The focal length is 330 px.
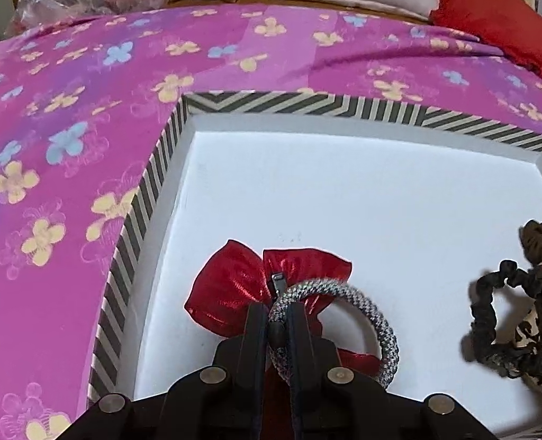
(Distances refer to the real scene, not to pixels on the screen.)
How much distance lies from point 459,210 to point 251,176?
14.4 centimetres

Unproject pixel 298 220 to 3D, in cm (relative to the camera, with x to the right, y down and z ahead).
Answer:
(1.6, 0.0, 18.9)

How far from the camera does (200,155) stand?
0.723ft

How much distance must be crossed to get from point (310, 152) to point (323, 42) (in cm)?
20.7

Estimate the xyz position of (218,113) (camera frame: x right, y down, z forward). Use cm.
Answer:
(-3.8, -7.7, 22.4)

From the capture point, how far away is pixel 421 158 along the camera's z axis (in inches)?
8.81

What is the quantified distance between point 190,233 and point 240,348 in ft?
0.333

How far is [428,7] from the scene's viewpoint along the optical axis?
554mm

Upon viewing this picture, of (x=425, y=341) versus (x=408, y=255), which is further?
(x=408, y=255)

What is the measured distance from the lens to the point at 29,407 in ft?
0.384

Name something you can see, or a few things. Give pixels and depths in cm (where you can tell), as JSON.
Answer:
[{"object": "grey woven hair ring", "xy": [376, 323]}, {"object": "red cushion", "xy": [505, 27], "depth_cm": 42.4}, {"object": "red bow", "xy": [235, 292], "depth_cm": 14.7}, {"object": "black scrunchie", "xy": [487, 323], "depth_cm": 13.3}]

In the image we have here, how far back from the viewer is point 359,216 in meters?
0.191

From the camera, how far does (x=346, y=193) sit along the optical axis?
0.663 ft

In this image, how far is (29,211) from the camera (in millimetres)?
194

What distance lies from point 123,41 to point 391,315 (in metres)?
0.460

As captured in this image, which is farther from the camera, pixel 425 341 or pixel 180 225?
pixel 180 225

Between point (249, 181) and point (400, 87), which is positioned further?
point (400, 87)

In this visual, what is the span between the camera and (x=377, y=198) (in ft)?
0.656
